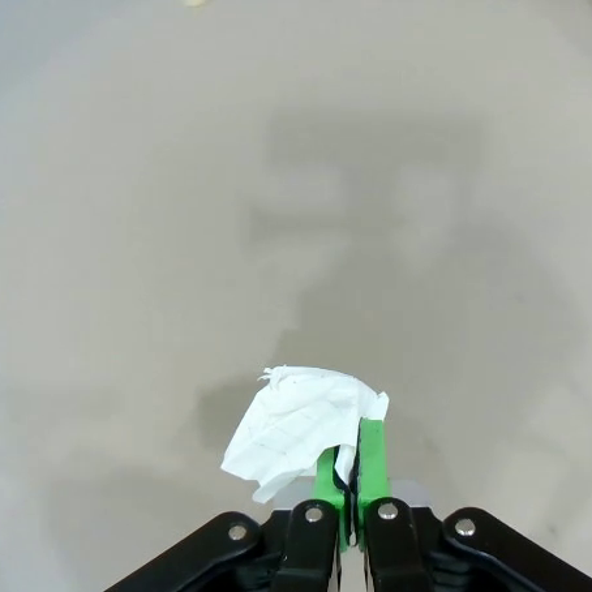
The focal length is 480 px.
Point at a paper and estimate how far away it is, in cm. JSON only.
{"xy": [307, 411], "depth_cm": 14.1}
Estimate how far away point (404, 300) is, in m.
0.176
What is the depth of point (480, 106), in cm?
16.0
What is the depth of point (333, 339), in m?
0.179
